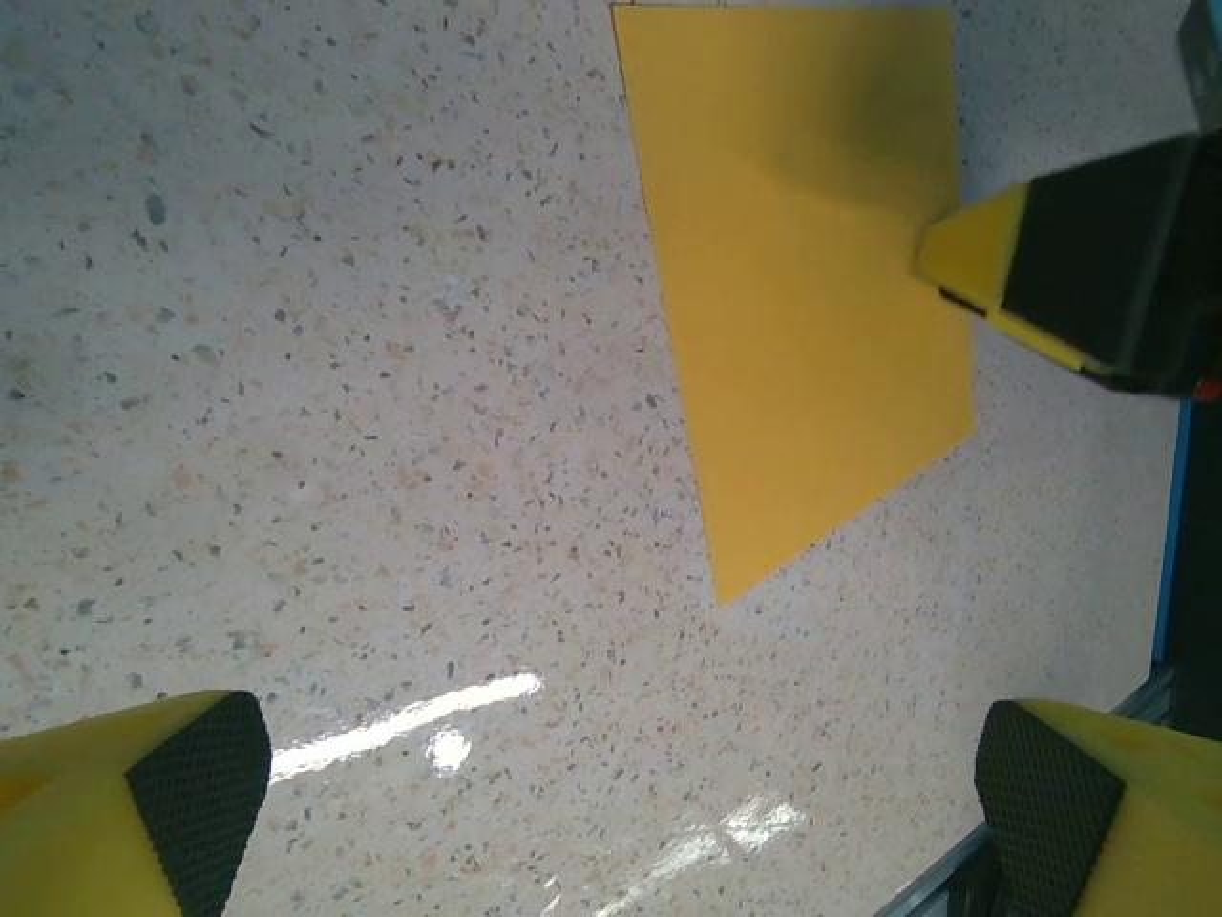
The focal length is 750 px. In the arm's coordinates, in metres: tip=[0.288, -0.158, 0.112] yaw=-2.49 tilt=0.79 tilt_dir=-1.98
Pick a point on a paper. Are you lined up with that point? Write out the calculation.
Paper: pixel (795, 128)
Going straight down, the gripper lands at: (328, 565)
Offset right in the image: about 0.165 m
Offset up in the image: about 0.128 m
Image right, in the arm's axes = (cos(yaw), sin(yaw)) = (cos(-2.49), sin(-2.49)) = (-0.795, -0.606)
Image up, in the arm's axes = (-sin(yaw), cos(yaw)) = (0.606, -0.795)
Move = offset right * image right + offset up * image up = 0.165 * (-0.795, -0.606) + 0.128 * (0.606, -0.795) = (-0.054, -0.202) m
New position = tip + move = (0.288, -0.158) + (-0.054, -0.202) = (0.234, -0.360) m
Length of the move = sqrt((-0.054)^2 + (-0.202)^2) = 0.209 m
Lined up (within 0.02 m)? 0.209 >= 0.02, so no
